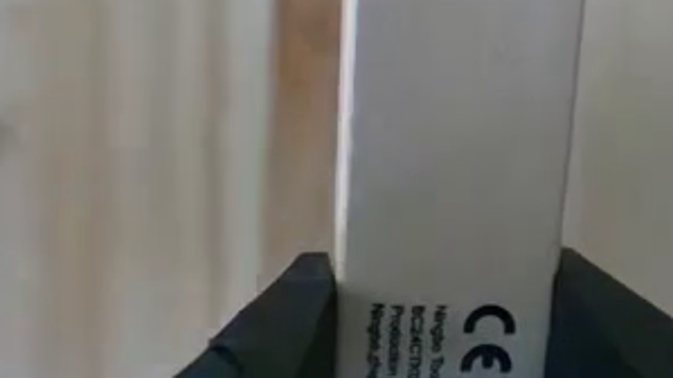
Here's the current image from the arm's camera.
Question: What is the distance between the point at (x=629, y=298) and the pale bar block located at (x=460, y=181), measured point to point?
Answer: roughly 2.5 centimeters

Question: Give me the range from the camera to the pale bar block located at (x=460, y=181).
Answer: Roughly 8.8 centimeters from the viewpoint.

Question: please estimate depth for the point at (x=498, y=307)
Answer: Its depth is about 9.2 centimeters.

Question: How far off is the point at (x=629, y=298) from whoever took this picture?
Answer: Close to 8.8 centimeters.

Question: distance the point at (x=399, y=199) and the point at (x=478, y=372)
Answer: Approximately 2.5 centimeters.

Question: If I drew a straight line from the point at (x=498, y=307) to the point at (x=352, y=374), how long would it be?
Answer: Straight line: 2.1 centimeters.

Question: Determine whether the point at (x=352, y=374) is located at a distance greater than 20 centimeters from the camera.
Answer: no

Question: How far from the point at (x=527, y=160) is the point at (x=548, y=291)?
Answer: Around 1.8 centimeters.

